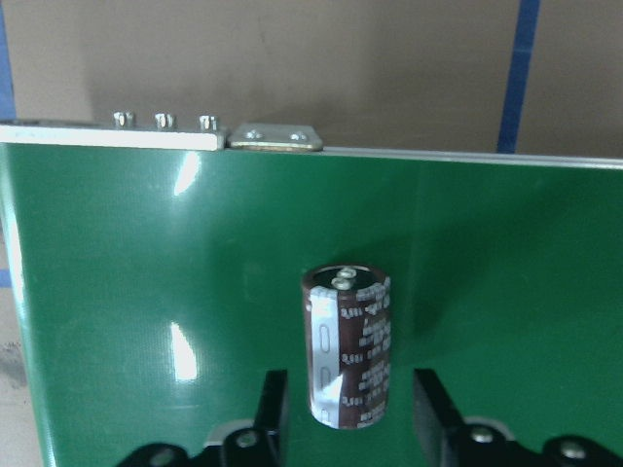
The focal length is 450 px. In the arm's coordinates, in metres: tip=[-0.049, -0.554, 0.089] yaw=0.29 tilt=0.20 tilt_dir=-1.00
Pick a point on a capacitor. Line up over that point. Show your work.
Capacitor: pixel (345, 296)
Going straight down, the gripper lands at: (349, 396)
Offset right in the picture ≈ -0.003 m
Offset up in the picture ≈ 0.042 m
Picture right, in the arm's axes = (cos(yaw), sin(yaw)) = (cos(0.29), sin(0.29)) = (0.958, 0.286)
Picture up, in the arm's axes = (-sin(yaw), cos(yaw)) = (-0.286, 0.958)
Move = offset right × picture right + offset up × picture up = -0.003 × (0.958, 0.286) + 0.042 × (-0.286, 0.958) = (-0.015, 0.039) m
Goal = tip + move = (-0.049, -0.554) + (-0.015, 0.039) = (-0.064, -0.515) m
Length of the move = √((-0.015)² + 0.039²) = 0.042 m
Already lined up (within 0.02 m)? 0.042 ≥ 0.02, so no
